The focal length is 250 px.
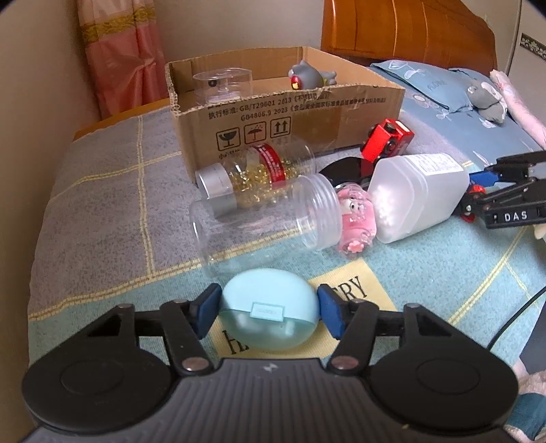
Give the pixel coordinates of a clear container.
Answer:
[222,83]

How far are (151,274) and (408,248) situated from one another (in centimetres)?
20.2

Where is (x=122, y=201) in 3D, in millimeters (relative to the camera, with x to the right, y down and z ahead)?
(-142, -25, 213)

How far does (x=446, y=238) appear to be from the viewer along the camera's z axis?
0.194 m

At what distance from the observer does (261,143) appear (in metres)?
0.197

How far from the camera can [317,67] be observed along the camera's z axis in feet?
1.207

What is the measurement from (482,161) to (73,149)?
0.903 meters

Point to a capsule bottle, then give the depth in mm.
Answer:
[259,174], 186 mm

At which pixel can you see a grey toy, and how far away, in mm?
(307,77), 276 mm

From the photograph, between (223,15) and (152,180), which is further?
(223,15)

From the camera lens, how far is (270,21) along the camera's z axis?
2.693 ft

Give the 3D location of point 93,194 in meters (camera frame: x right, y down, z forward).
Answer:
(-0.185, -0.035, 0.218)

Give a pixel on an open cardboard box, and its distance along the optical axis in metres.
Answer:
[290, 112], 0.205 metres

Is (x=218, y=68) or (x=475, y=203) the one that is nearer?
(x=475, y=203)

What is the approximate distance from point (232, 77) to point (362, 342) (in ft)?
1.074

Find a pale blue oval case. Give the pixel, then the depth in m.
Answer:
[270, 290], 0.135 m

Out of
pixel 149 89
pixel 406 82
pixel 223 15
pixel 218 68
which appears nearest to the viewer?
pixel 218 68

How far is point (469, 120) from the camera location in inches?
26.02

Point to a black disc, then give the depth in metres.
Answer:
[341,170], 0.217 metres

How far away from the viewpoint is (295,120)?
213 mm

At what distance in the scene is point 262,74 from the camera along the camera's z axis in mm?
392

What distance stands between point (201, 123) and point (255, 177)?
2.37 inches

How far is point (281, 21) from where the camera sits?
2.733 feet
